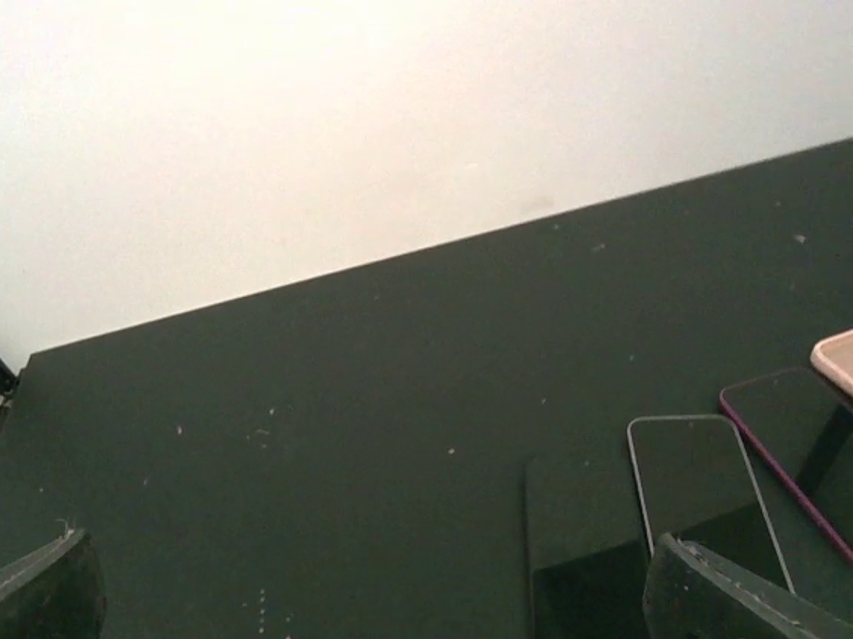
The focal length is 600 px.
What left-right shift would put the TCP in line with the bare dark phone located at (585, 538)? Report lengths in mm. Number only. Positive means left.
-136
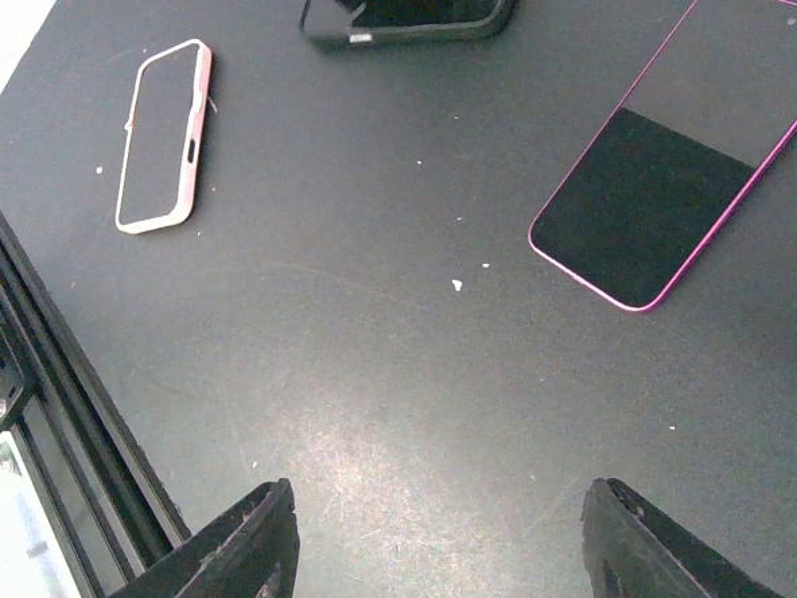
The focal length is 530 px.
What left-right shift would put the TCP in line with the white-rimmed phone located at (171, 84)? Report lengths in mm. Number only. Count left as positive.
+209
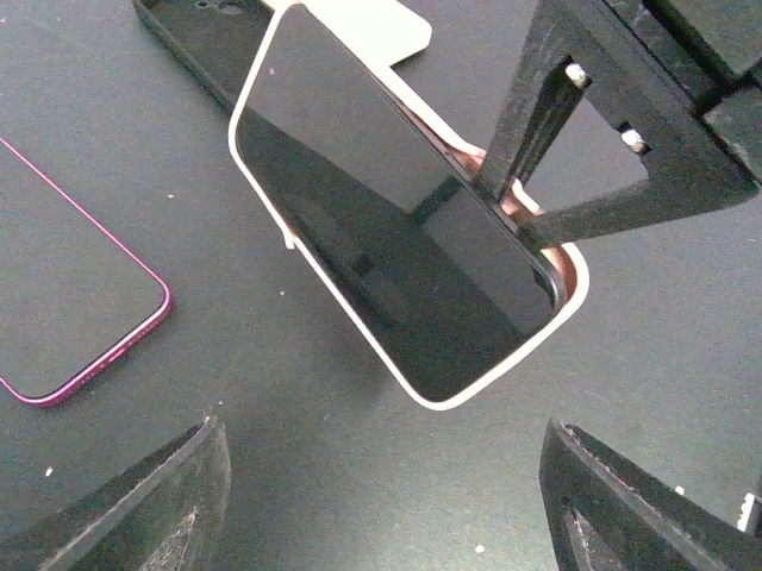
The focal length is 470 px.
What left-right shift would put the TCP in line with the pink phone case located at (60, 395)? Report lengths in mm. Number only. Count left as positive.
+130
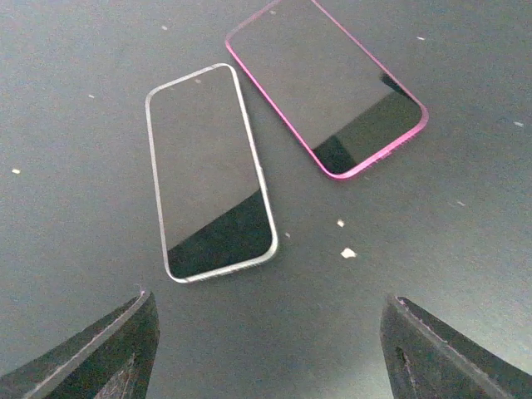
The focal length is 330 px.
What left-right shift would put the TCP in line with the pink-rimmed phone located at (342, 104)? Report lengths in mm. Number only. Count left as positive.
-46
